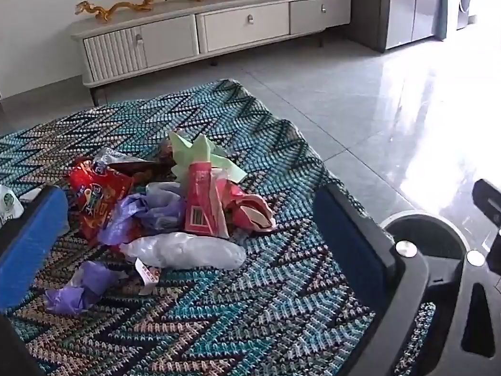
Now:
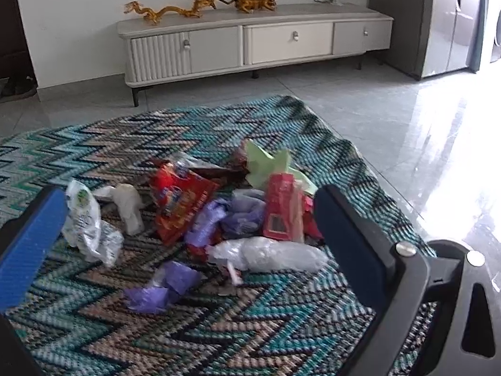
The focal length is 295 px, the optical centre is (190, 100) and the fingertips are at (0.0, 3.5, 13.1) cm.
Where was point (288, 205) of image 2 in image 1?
[208, 196]
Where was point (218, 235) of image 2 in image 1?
[138, 232]
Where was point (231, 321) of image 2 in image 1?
[153, 322]
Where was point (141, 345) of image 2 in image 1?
[67, 346]
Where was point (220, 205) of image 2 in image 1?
[134, 200]
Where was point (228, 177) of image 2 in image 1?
[153, 170]
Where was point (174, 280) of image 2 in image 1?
[89, 280]
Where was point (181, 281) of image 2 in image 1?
[95, 281]
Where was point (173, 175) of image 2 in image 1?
[92, 172]
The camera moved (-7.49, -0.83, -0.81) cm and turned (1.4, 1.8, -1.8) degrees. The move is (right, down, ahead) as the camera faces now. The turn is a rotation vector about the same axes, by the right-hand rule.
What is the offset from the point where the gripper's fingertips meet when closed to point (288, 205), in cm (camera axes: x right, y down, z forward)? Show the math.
Match in image 1: (208, 196)
Lens distortion: too large to triangulate
Depth ≈ 26.6 cm
Right of the camera ≈ 9.7 cm
Down from the camera ≈ 10.4 cm
Offset = (right, down, depth) - fingertips = (9.7, 10.4, 26.6) - (0.0, 3.5, 13.1) = (9.7, 6.9, 13.5) cm
If I closed now, would that point be between the fingertips? no
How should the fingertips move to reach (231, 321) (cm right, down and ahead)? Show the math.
Match in image 1: (153, 322)
Lens distortion: too large to triangulate
Depth ≈ 20.1 cm
Right of the camera ≈ 3.6 cm
Down from the camera ≈ 19.2 cm
Offset = (right, down, depth) - fingertips = (3.6, 19.2, 20.1) - (0.0, 3.5, 13.1) = (3.6, 15.7, 7.0) cm
If I closed now, would that point be between the fingertips? no
